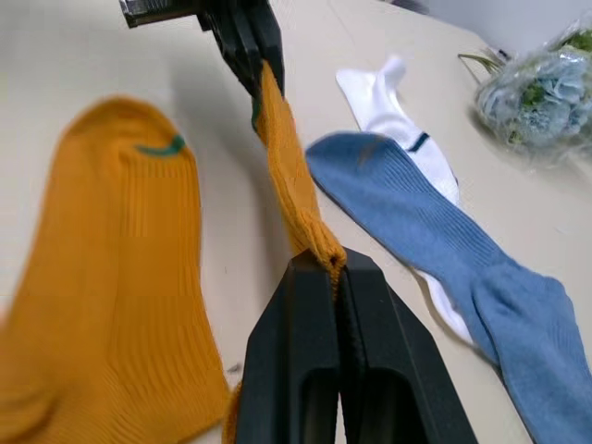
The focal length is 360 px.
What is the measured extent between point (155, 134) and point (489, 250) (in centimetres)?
24.7

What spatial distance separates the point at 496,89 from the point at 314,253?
0.424m

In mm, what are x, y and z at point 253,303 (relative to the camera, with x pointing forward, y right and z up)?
(188, -22, -43)

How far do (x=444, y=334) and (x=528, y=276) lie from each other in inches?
3.47

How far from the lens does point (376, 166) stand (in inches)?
11.19

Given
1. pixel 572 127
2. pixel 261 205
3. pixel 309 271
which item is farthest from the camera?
pixel 572 127

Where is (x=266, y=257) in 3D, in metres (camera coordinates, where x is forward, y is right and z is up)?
(0.210, -0.017, -0.022)

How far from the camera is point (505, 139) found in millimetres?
418

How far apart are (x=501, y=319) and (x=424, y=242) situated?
68mm

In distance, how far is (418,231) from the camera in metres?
0.260

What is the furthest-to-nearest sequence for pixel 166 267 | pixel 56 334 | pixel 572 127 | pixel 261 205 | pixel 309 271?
pixel 572 127
pixel 261 205
pixel 166 267
pixel 56 334
pixel 309 271

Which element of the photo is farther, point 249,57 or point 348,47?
point 348,47

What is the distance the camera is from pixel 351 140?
27.7cm

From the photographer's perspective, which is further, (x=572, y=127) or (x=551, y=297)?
(x=572, y=127)

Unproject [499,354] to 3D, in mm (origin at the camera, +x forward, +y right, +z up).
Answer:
(206, 117, -77)

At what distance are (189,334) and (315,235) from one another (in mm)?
105

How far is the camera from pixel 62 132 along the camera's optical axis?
21.6 centimetres

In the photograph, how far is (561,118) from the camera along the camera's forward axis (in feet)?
1.283

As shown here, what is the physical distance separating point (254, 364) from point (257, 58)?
16.6cm

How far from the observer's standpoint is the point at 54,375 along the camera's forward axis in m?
0.133

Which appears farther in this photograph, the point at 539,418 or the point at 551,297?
the point at 551,297

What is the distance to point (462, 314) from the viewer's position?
218 mm

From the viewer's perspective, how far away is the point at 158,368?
0.486ft
